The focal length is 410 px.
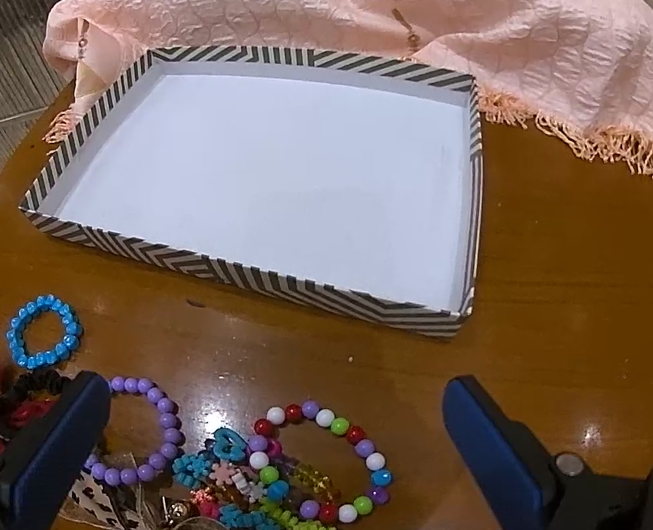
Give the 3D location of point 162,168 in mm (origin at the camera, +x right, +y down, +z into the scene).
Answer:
(-134, -80, 306)

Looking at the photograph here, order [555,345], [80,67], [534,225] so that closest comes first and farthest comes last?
1. [555,345]
2. [534,225]
3. [80,67]

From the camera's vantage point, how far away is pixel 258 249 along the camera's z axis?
261 millimetres

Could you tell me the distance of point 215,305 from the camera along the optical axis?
0.796 feet

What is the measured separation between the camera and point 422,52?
1.197 ft

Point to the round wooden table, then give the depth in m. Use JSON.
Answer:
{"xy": [588, 285], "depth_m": 0.241}

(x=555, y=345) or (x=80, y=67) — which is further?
(x=80, y=67)

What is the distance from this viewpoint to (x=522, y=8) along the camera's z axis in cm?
27.9

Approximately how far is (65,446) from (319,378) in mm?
156

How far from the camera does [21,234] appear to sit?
28.4cm

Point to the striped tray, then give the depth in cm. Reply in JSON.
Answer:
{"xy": [134, 252], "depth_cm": 24.5}

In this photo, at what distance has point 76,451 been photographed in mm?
77

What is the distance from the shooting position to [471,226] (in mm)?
239

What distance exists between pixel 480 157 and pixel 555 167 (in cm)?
10.7

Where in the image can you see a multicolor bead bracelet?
(331, 459)

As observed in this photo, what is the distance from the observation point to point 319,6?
1.081 ft

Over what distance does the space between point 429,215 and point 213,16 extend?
0.29m

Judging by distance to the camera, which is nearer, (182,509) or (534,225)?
(182,509)

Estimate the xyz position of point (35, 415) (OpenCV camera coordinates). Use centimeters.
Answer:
(-17.5, 9.5, 18.8)

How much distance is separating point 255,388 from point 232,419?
0.02 meters
